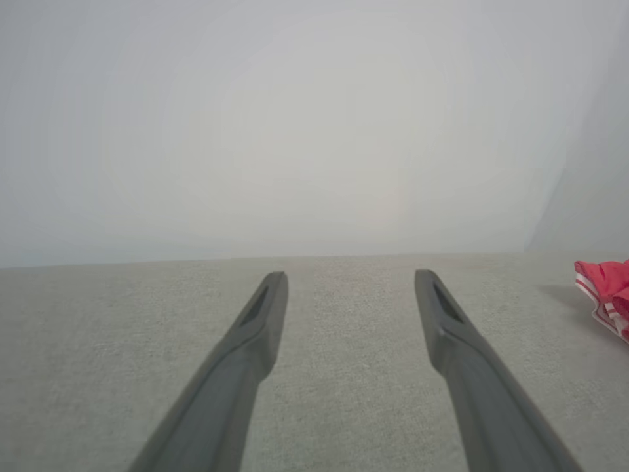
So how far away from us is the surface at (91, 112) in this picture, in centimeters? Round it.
41 centimeters
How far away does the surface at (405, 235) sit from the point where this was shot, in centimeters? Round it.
61 centimeters
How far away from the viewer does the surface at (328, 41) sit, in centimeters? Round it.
41 centimeters
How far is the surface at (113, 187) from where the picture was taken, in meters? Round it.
0.47 meters
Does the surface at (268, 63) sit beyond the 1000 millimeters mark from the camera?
No
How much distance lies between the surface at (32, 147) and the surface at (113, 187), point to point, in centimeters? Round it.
10 centimeters
